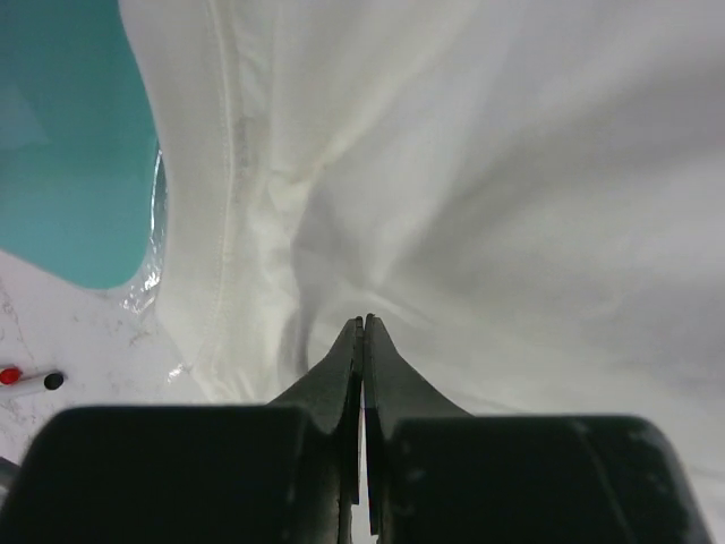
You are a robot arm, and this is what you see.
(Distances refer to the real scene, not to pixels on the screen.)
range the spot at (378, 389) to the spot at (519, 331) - 11.1 cm
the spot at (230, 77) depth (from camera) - 15.3 cm
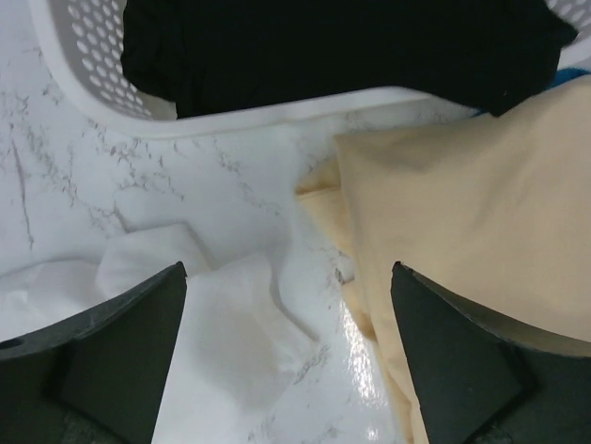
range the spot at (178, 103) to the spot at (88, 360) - 22.1 cm
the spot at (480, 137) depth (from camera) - 23.5 cm
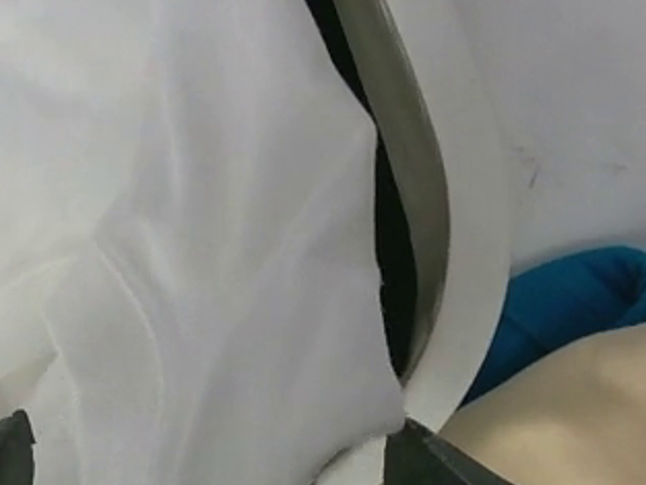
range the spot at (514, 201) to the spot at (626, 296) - 4.1 cm
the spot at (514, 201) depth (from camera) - 24.6 cm
